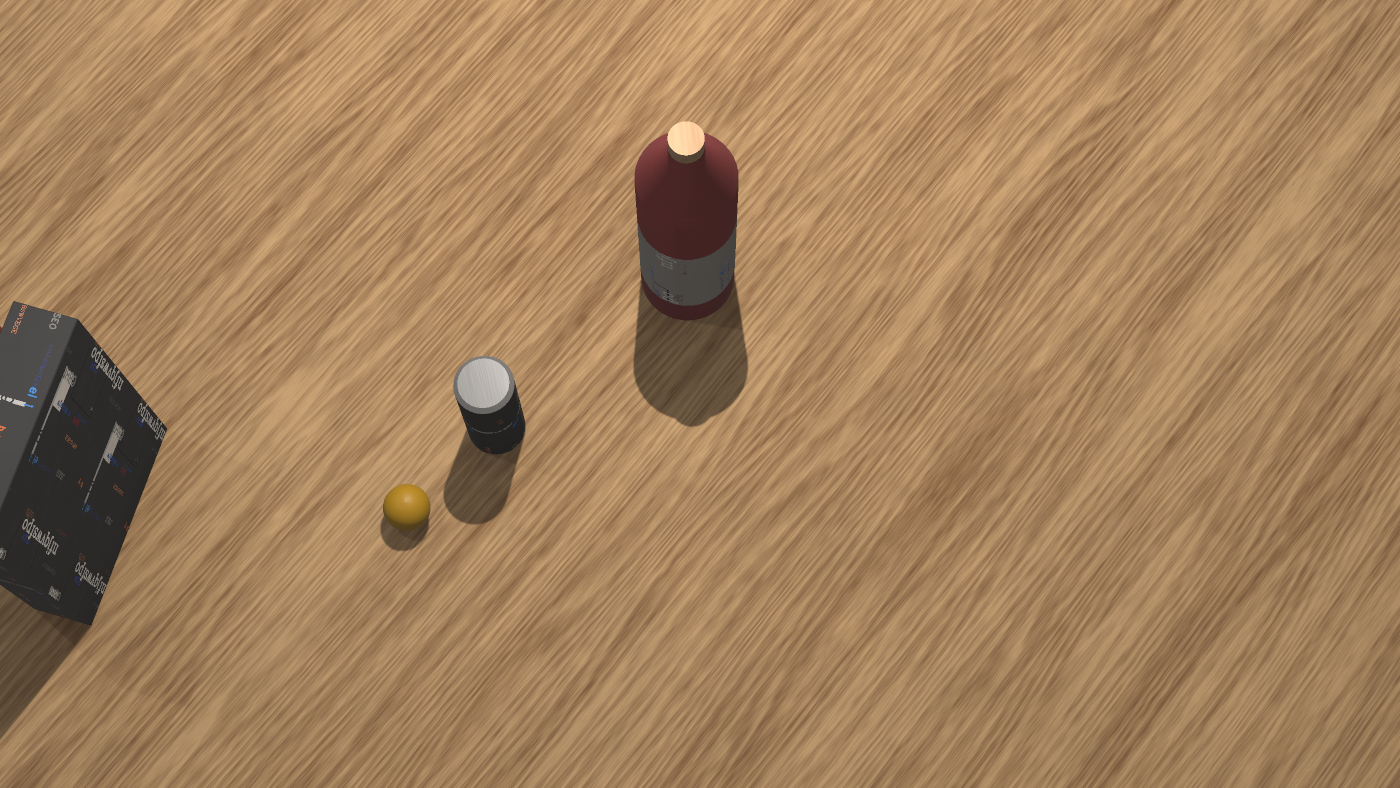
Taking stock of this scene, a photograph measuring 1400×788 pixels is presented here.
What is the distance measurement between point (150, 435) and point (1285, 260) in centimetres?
106.9

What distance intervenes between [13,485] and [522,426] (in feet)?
1.55

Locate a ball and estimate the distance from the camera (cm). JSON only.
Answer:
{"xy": [406, 507], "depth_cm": 189.8}

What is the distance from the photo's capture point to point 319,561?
192.6cm

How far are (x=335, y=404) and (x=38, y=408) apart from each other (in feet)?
1.19

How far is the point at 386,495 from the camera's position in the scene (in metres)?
1.92

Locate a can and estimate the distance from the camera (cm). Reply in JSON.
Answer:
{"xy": [489, 404], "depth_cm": 183.1}

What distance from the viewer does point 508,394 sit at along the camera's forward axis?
1.84 m

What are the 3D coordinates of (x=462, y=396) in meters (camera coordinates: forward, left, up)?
(1.834, 0.205, -0.002)

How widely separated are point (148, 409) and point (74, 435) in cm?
16.1

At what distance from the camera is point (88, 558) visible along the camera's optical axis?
1.85 m

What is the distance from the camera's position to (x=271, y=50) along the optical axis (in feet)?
6.83

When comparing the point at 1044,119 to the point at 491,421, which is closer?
the point at 491,421

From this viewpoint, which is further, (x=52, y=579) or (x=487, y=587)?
(x=487, y=587)

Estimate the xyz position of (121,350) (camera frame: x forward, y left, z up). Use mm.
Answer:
(1988, 541, 41)

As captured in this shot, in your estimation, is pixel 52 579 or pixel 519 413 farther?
pixel 519 413

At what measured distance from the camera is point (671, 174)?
174.2 cm

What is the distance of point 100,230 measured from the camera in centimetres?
202.5

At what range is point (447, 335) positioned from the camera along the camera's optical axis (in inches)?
78.45
